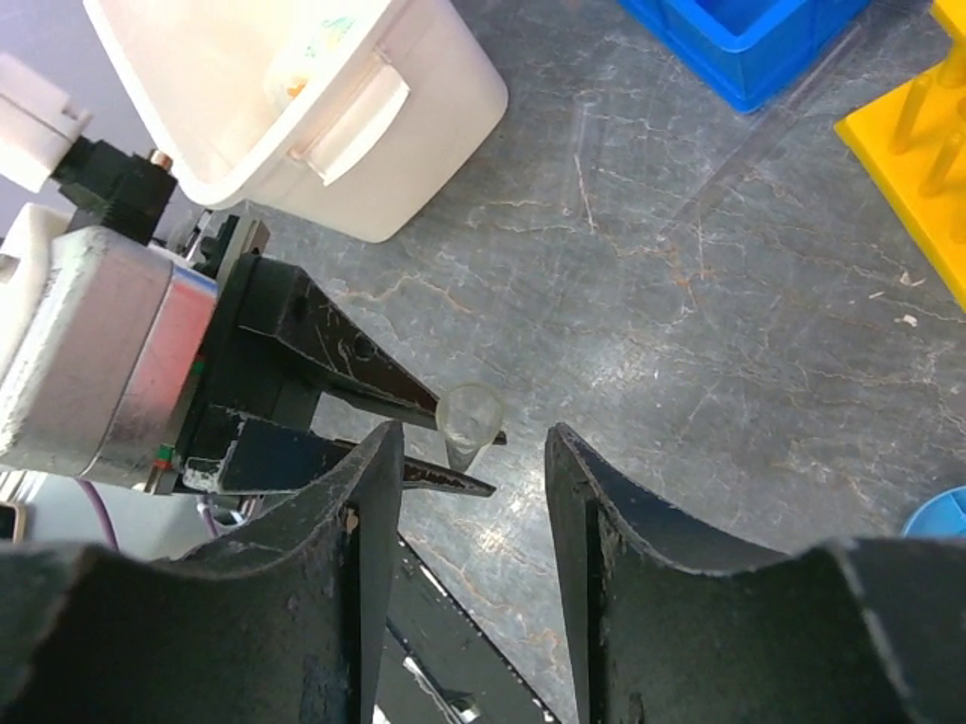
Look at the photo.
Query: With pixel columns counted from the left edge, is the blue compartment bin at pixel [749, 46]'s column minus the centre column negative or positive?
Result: positive
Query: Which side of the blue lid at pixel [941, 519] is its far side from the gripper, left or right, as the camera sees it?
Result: right
